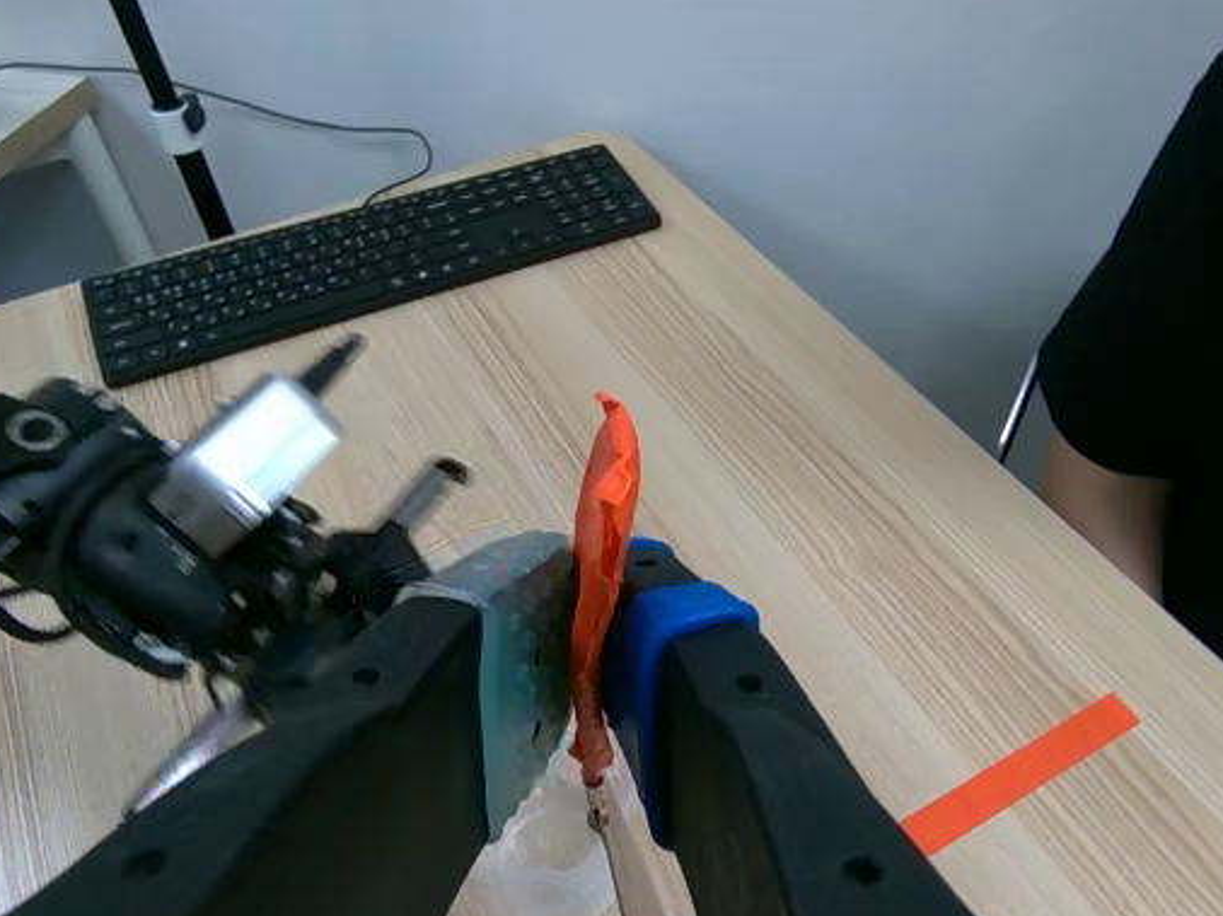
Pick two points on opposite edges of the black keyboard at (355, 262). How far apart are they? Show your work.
True size ≈ 41.6 cm
Endpoints: (91, 336), (634, 186)
Size in the image = √((634 − 91)² + (336 − 186)²) = 563 px
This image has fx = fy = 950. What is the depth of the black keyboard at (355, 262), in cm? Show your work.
Depth = focal length × true size / size in the image = 950 × 41.6 / 563 = 70.2 cm
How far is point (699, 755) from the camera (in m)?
0.092
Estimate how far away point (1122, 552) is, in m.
0.624
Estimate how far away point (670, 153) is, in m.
0.852
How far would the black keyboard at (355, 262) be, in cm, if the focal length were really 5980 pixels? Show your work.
Depth = focal length × true size / size in the image = 5980 × 41.6 / 563 = 441.9 cm
